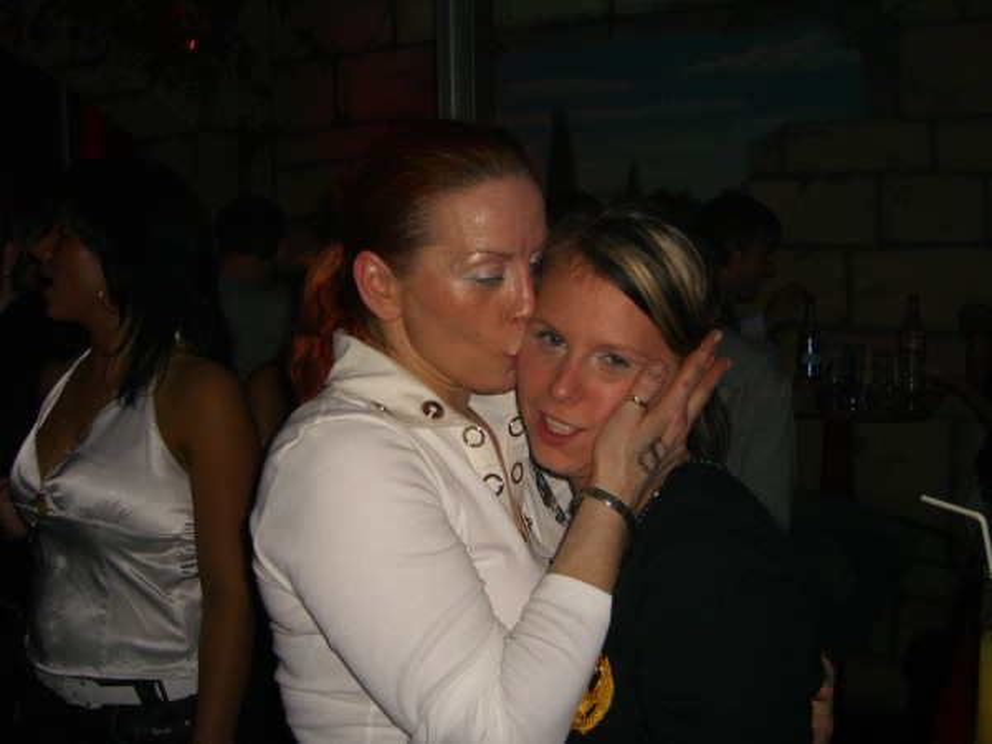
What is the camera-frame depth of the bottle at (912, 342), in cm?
305.0
